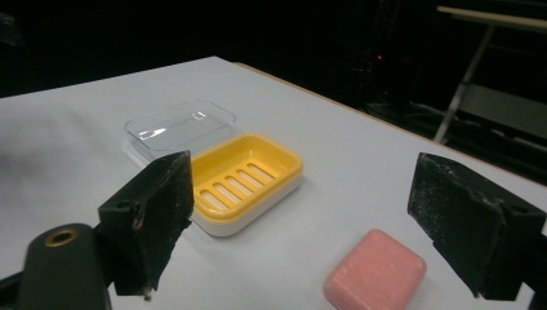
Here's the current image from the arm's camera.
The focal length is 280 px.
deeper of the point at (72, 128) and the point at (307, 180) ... the point at (72, 128)
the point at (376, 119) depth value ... 494 millimetres
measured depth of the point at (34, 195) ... 293 millimetres
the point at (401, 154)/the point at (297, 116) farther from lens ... the point at (297, 116)
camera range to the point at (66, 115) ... 433 millimetres
